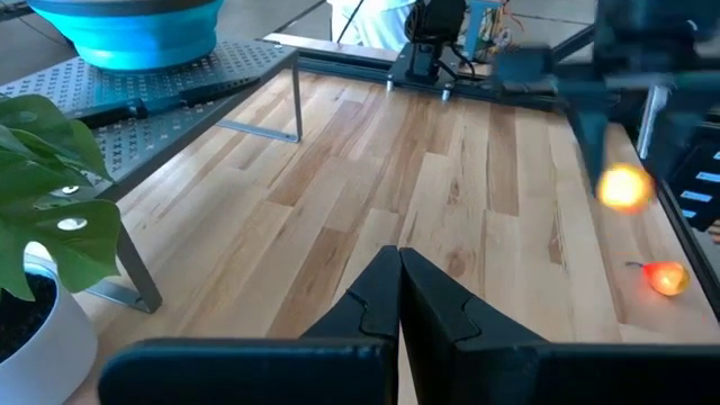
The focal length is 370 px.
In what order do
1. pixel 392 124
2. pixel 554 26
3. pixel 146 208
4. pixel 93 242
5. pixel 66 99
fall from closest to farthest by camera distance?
pixel 93 242, pixel 66 99, pixel 146 208, pixel 392 124, pixel 554 26

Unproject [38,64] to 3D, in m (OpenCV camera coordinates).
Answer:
(-2.360, -1.029, 2.629)

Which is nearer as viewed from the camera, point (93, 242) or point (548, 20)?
point (93, 242)

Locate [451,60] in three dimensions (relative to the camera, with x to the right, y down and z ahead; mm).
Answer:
(173, -281, 700)

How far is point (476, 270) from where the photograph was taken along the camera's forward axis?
15.02 inches

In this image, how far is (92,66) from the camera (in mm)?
390

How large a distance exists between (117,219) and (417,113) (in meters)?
0.51

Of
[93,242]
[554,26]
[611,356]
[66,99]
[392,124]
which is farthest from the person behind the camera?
[554,26]

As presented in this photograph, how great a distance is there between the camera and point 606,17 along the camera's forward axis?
242 mm

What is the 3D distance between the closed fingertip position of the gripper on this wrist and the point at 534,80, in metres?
0.21

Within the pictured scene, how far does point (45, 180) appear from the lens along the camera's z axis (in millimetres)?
191

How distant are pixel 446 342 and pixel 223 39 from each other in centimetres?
50.3

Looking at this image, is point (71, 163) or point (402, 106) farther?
point (402, 106)

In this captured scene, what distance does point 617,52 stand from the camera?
0.781ft

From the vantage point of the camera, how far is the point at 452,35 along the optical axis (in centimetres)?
63.0

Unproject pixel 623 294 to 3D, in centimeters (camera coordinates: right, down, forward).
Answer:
(26.6, 9.0, 36.6)

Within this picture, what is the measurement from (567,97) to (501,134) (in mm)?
348

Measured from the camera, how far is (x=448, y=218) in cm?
43.7

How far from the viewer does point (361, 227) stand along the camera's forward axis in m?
0.42

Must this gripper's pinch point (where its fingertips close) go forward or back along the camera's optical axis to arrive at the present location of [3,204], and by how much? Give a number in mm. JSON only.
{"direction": "forward", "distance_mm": 66}

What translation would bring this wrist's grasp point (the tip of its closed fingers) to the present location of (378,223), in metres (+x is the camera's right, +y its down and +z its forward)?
(0.009, 0.002, 0.317)

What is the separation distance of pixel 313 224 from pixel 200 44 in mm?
231

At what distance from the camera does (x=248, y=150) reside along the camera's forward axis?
52.5cm

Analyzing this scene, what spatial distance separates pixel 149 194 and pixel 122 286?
0.462ft

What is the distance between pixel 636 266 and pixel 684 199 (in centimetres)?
40.0

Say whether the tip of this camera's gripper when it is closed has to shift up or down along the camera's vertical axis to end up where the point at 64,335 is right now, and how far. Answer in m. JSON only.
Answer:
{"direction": "down", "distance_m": 0.070}
